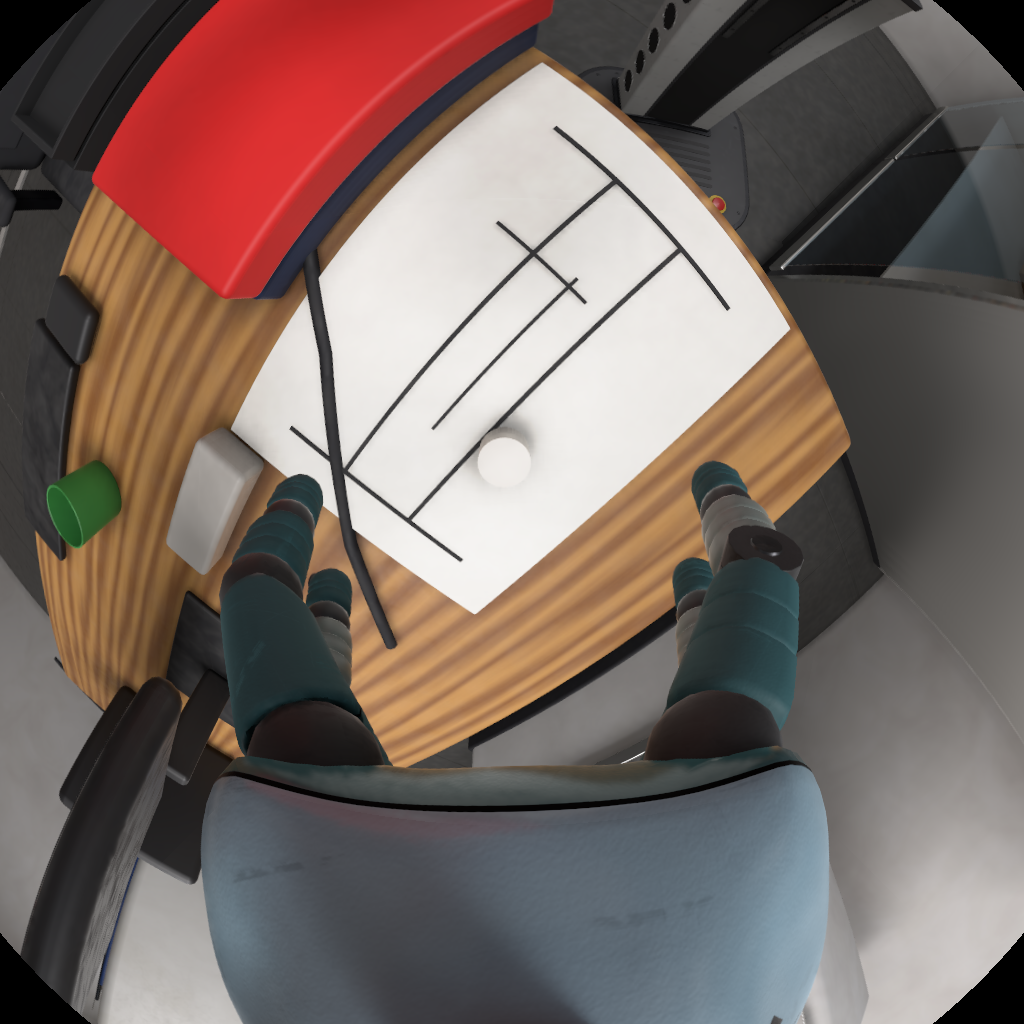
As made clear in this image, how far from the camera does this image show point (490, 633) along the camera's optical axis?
474mm

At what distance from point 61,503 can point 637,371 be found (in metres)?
0.753

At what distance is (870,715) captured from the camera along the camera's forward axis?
1.167 m

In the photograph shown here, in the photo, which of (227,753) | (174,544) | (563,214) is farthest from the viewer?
(227,753)

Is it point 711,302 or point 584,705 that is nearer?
point 711,302

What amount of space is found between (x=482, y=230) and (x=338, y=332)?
0.149 meters

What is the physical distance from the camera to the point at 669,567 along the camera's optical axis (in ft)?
1.420

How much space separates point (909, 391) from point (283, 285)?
1.161 metres

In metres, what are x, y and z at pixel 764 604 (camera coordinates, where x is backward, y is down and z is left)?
(-0.055, 0.015, -0.041)

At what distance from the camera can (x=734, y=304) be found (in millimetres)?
289

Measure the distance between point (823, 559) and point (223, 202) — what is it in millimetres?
2092

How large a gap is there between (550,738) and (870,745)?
154.9 centimetres

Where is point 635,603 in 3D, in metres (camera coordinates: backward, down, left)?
(-0.457, 0.110, -0.149)

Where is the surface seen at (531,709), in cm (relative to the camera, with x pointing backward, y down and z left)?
(-170.8, 92.1, -9.1)

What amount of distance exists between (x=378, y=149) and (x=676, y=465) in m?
0.389

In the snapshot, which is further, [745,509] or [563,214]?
[563,214]

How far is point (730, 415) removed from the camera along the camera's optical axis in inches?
13.70

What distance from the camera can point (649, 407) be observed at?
338 mm

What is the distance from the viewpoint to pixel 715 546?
8.3 cm

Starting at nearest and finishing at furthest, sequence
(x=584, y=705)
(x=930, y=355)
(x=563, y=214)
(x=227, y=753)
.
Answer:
1. (x=563, y=214)
2. (x=930, y=355)
3. (x=227, y=753)
4. (x=584, y=705)

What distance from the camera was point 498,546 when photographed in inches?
15.92

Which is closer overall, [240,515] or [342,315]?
[342,315]

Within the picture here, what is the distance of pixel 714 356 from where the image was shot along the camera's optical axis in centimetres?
31.4
